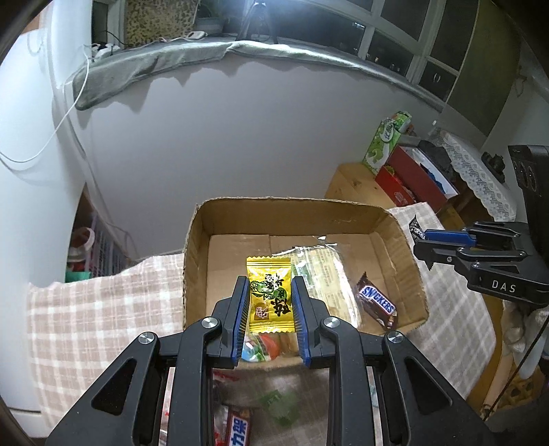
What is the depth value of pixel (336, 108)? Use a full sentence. Seen from the camera, pixel (336, 108) lies at a depth of 0.608 m.
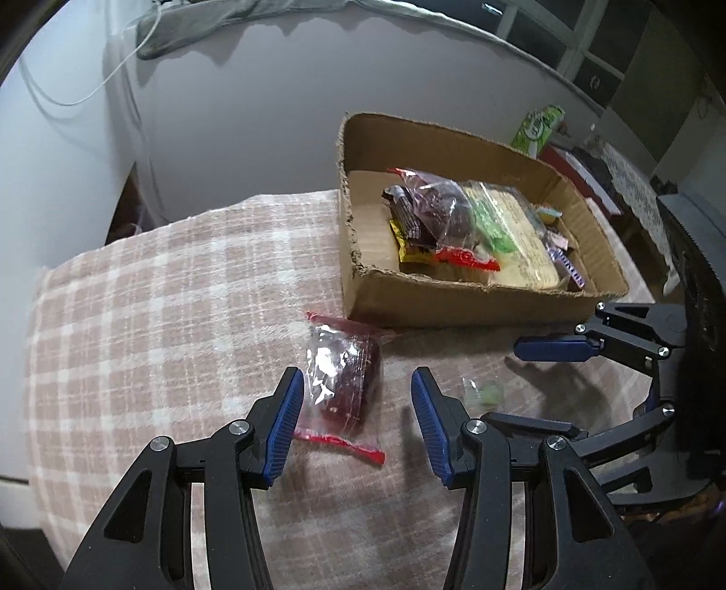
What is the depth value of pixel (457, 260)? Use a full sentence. Seen from the camera, pixel (457, 260) lies at a depth of 0.152 m.
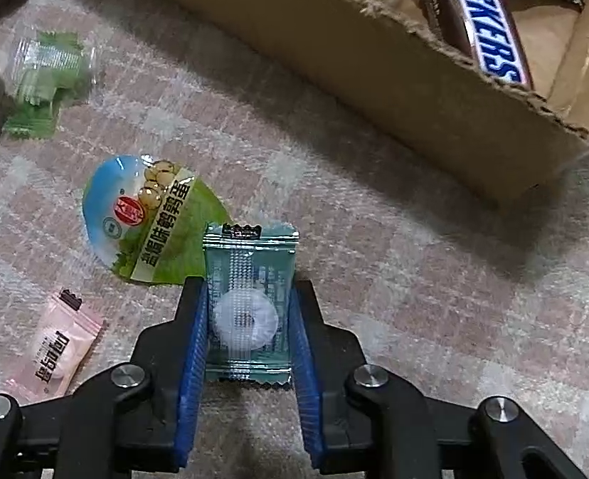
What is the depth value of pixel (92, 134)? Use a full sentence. Seen from the camera, pixel (92, 134) lies at a depth of 0.148 m.
